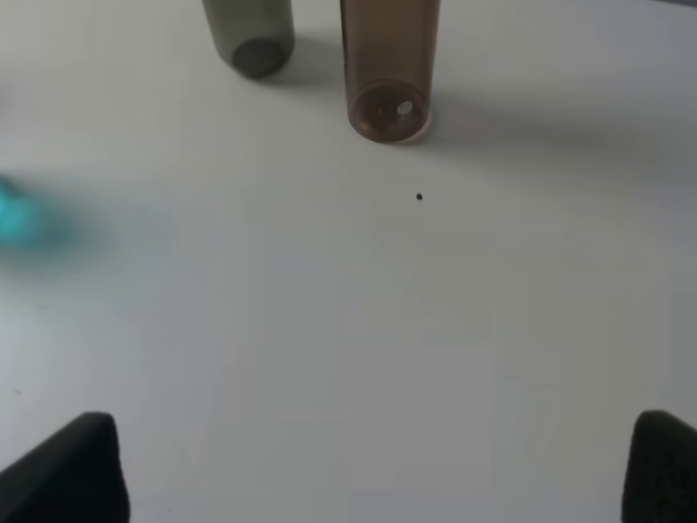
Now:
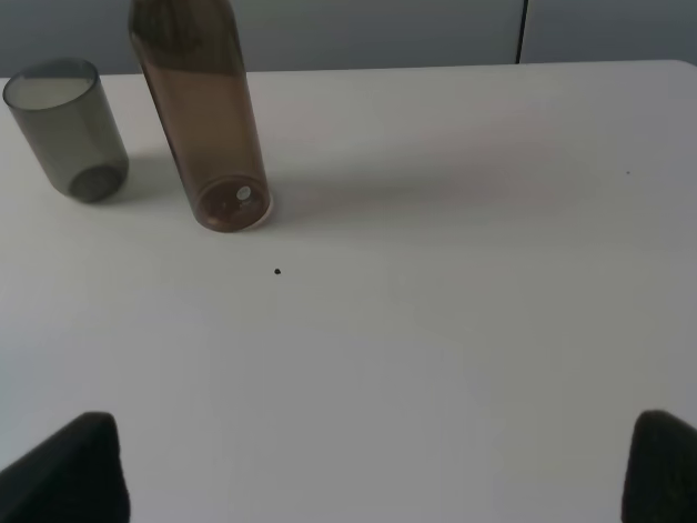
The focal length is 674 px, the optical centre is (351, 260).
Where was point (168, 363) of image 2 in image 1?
[294, 264]
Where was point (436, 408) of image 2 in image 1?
[551, 385]
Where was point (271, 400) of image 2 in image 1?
[385, 329]
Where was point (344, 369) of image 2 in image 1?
[465, 318]
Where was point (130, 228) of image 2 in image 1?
[283, 113]
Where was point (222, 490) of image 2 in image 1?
[322, 404]
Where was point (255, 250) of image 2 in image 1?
[401, 168]
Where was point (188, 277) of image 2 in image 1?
[329, 180]
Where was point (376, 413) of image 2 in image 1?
[487, 373]
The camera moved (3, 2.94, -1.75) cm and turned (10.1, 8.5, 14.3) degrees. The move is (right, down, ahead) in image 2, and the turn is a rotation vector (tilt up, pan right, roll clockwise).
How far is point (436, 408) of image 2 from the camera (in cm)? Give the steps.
Same point in image 1: (551, 385)
Lens distortion: small
Without the rotation = (551, 385) rotated by (-10.1, -8.5, -14.3) degrees = (492, 463)
Disparity in x = 492 - 436 = 56 px
Pixels from centre = 492 - 351 = 141 px
Depth = (focal length · move right - pixels from centre · move ahead) / disparity = (674 · 3 - 141 · (-1.75)) / 56 = (2022 - (-246.75)) / 56 = 2268.75 / 56 = 40.5 cm
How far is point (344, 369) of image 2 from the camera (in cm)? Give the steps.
Same point in image 1: (465, 318)
Lens distortion: small
Without the rotation = (465, 318) rotated by (-10.1, -8.5, -14.3) degrees = (392, 420)
Disparity in y = 420 - 369 = 51 px
Pixels from centre = 420 - 260 = 160 px
Depth = (focal length · move down - pixels from centre · move ahead) / disparity = (674 · 2.94 - 160 · (-1.75)) / 51 = (1981.56 - (-280)) / 51 = 2261.56 / 51 = 44.3 cm
